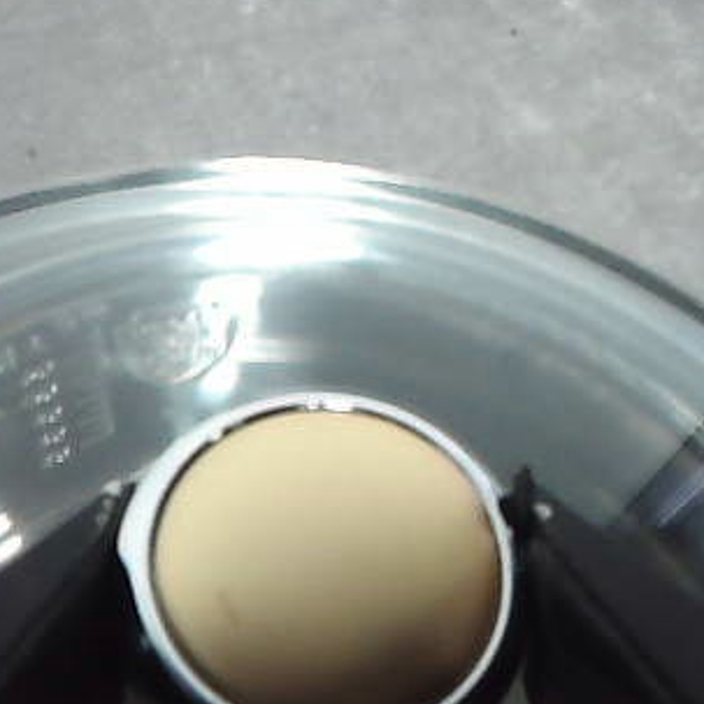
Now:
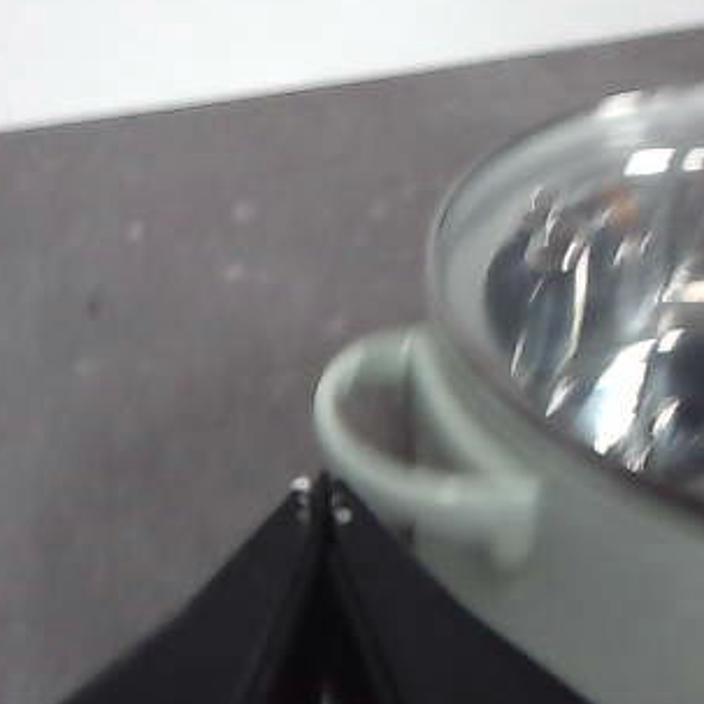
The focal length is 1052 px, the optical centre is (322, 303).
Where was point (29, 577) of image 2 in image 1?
out of view
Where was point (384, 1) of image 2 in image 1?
out of view
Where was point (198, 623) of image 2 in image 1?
on the gripper
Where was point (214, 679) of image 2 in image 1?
on the gripper
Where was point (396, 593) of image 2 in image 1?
on the gripper
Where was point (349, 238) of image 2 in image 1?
out of view
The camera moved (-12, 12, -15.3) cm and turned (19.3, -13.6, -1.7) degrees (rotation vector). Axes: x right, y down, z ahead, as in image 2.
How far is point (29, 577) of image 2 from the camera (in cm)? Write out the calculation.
Match in image 1: out of view, so can't triangulate
Estimated depth: about 39.6 cm
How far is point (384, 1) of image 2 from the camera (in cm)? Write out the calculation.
Match in image 1: out of view, so can't triangulate
Estimated depth: about 79.9 cm
